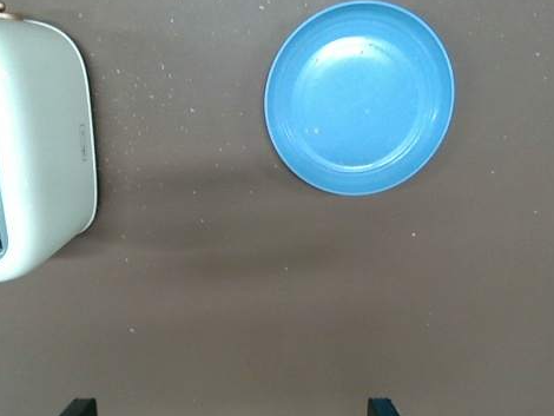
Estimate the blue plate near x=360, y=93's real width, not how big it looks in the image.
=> 197 millimeters.
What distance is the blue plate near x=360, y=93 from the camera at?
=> 493 millimeters.
